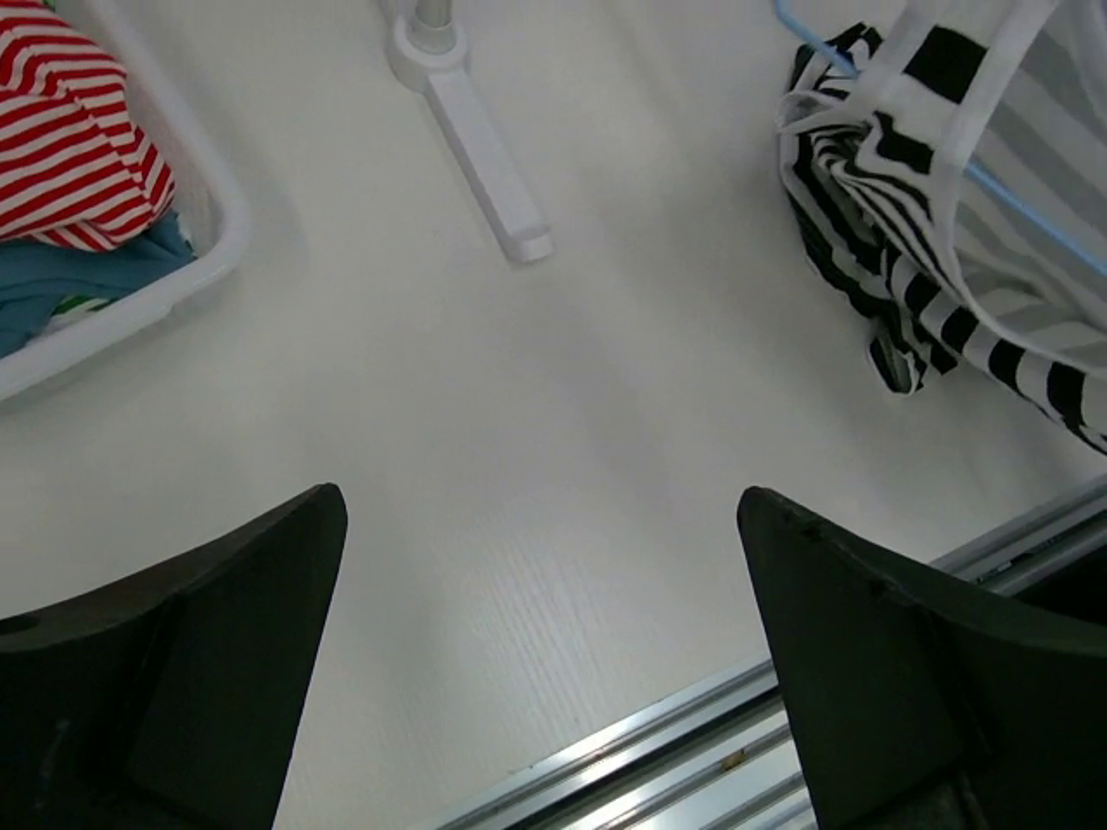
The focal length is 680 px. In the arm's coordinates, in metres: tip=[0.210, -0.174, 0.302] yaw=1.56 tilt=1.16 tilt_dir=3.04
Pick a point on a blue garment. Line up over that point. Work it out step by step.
Blue garment: at (40, 275)
Going straight down, the gripper lands at: (452, 580)
Gap right in the image ≈ -0.234 m
Gap up in the image ≈ 0.150 m
Image right, in the arm's axes = (cos(yaw), sin(yaw)) = (cos(1.56), sin(1.56)) = (0.011, 1.000)
Image up, in the arm's axes = (-sin(yaw), cos(yaw)) = (-1.000, 0.011)
Move = gap right · image right + gap up · image up = -0.234 · (0.011, 1.000) + 0.150 · (-1.000, 0.011) = (-0.153, -0.232) m
New position = tip + move = (0.210, -0.174) + (-0.153, -0.232) = (0.057, -0.406) m
Distance to move = √((-0.153)² + (-0.232)²) = 0.278 m
Lined up before moving (within 0.02 m)? 0.278 ≥ 0.02, so no
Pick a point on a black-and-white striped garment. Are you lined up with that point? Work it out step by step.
Black-and-white striped garment: at (870, 263)
Going straight down, the gripper lands at: (452, 580)
Gap right in the image ≈ 0.281 m
Gap up in the image ≈ 0.223 m
Image right, in the arm's axes = (cos(yaw), sin(yaw)) = (cos(1.56), sin(1.56)) = (0.011, 1.000)
Image up, in the arm's axes = (-sin(yaw), cos(yaw)) = (-1.000, 0.011)
Move = gap right · image right + gap up · image up = 0.281 · (0.011, 1.000) + 0.223 · (-1.000, 0.011) = (-0.220, 0.283) m
New position = tip + move = (0.210, -0.174) + (-0.220, 0.283) = (-0.010, 0.109) m
Distance to move = √((-0.220)² + 0.283²) = 0.358 m
Lined up (within 0.02 m)? 0.358 ≥ 0.02, so no
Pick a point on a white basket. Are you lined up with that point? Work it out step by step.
White basket: at (213, 208)
Going straight down, the gripper lands at: (452, 580)
Gap right in the image ≈ -0.143 m
Gap up in the image ≈ 0.183 m
Image right, in the arm's axes = (cos(yaw), sin(yaw)) = (cos(1.56), sin(1.56)) = (0.011, 1.000)
Image up, in the arm's axes = (-sin(yaw), cos(yaw)) = (-1.000, 0.011)
Move = gap right · image right + gap up · image up = -0.143 · (0.011, 1.000) + 0.183 · (-1.000, 0.011) = (-0.185, -0.141) m
New position = tip + move = (0.210, -0.174) + (-0.185, -0.141) = (0.025, -0.315) m
Distance to move = √((-0.185)² + (-0.141)²) = 0.233 m
Lined up (within 0.02 m)? 0.233 ≥ 0.02, so no
